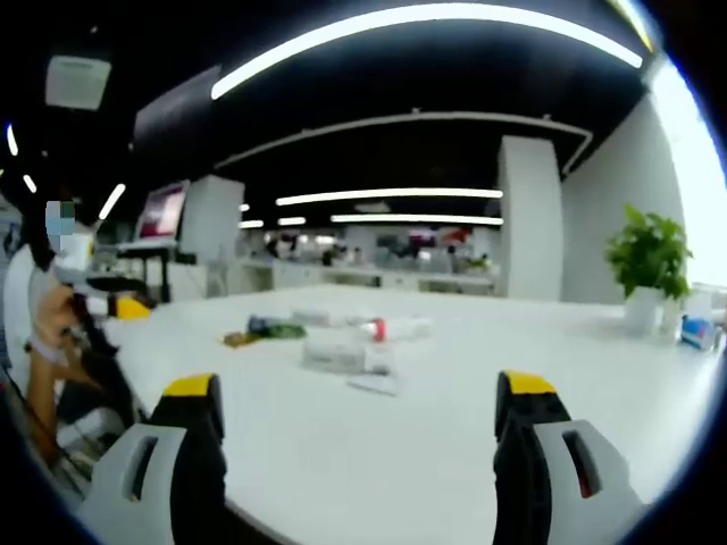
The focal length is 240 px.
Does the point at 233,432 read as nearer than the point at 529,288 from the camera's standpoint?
Yes

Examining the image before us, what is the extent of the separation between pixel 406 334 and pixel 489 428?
0.29 m

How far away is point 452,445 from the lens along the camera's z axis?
5.98 inches

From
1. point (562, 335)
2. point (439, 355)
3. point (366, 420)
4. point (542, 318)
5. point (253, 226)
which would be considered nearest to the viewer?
point (366, 420)

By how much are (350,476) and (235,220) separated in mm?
5311

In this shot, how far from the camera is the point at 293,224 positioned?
17.575 feet

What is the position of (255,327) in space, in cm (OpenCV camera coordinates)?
(-21.3, 11.2, 44.9)

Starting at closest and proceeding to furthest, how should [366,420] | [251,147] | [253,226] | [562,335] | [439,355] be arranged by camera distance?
[366,420]
[439,355]
[562,335]
[251,147]
[253,226]

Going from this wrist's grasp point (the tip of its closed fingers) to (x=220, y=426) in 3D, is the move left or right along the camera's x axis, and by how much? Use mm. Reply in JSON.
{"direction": "left", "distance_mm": 67}

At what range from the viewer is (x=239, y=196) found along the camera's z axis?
15.135 ft

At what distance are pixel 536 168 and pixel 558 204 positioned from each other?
0.51 metres

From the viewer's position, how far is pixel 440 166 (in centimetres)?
368.9

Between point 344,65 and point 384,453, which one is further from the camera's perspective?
point 344,65

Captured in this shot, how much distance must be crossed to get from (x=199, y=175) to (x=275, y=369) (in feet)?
17.38

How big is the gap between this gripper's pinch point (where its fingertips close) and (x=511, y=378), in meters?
0.07

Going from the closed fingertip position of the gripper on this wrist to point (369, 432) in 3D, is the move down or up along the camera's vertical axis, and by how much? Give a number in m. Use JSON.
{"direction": "down", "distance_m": 0.085}

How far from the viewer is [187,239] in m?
4.03

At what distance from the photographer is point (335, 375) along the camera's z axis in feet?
0.95

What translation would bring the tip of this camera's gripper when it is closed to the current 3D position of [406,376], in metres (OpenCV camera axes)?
(0.049, 0.081, 0.164)

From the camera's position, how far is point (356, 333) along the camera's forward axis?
477 mm

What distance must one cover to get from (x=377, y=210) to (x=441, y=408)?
5.14m

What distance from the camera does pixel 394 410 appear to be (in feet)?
0.70

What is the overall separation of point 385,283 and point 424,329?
2186 millimetres

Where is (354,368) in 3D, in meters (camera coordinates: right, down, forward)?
(-0.007, 0.121, 0.287)

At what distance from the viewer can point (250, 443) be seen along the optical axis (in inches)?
5.62

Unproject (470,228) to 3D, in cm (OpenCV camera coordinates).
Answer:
(243.1, -95.7, 486.1)

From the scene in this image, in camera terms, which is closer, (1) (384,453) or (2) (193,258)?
(1) (384,453)
